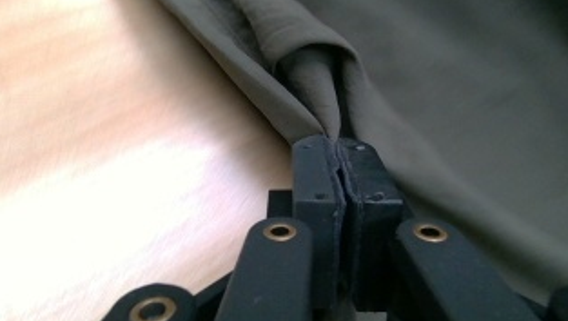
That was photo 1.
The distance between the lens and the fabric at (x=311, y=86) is 13.4 centimeters.
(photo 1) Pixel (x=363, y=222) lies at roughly 8.0 centimeters from the camera.
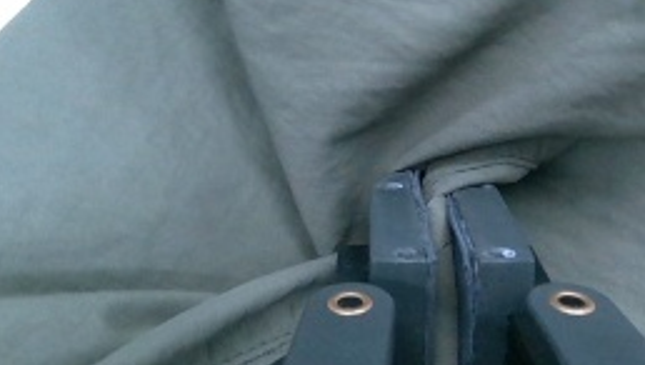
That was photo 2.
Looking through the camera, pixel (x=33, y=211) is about 10.2 centimeters away.
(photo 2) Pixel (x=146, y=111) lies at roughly 12.4 centimeters from the camera.
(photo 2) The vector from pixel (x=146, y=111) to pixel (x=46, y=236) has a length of 3.6 centimeters.
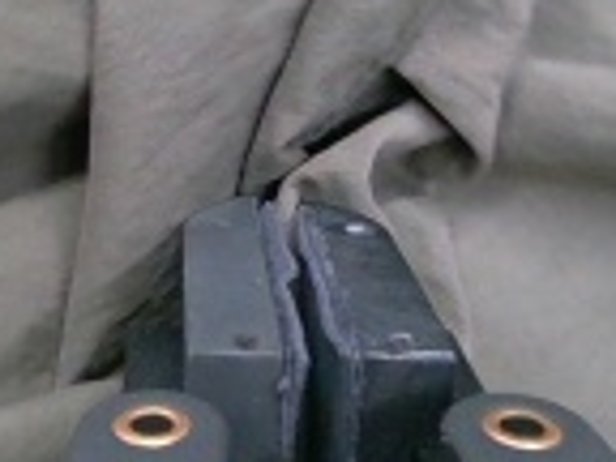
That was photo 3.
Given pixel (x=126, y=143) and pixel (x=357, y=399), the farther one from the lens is pixel (x=126, y=143).
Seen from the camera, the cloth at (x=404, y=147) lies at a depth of 14.4 centimeters.
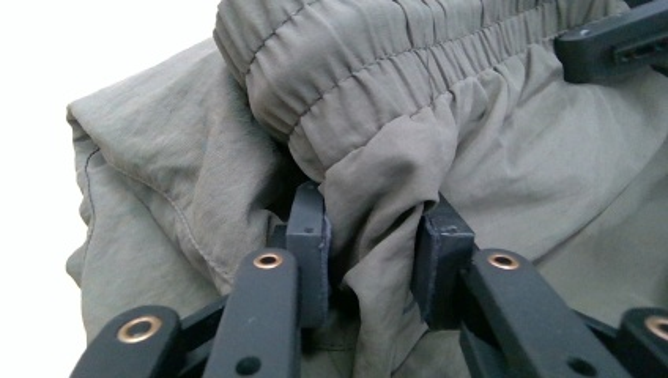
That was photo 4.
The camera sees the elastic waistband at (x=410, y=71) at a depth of 9.3 centimeters.
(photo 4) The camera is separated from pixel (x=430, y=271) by 7.9 centimeters.
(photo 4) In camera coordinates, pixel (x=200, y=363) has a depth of 6.1 centimeters.
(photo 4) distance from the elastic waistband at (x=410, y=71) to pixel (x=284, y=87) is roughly 3.5 centimeters
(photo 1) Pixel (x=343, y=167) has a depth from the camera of 9.6 centimeters.
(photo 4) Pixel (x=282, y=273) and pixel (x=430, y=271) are 3.4 centimeters apart.
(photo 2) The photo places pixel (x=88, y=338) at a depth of 9.1 centimeters.
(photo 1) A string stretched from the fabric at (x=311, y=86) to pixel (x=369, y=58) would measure 4.6 centimeters.
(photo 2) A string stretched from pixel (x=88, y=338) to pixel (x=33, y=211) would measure 2.6 centimeters.
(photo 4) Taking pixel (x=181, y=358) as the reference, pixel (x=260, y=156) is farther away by 4.3 centimeters.
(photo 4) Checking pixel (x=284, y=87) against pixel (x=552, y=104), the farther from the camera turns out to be pixel (x=552, y=104).
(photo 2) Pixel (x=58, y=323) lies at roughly 9.3 centimeters from the camera.
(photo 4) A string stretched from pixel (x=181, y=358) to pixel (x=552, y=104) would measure 16.5 centimeters.
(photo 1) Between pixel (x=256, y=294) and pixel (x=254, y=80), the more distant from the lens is pixel (x=254, y=80).
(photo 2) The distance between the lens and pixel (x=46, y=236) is 10.0 centimeters.
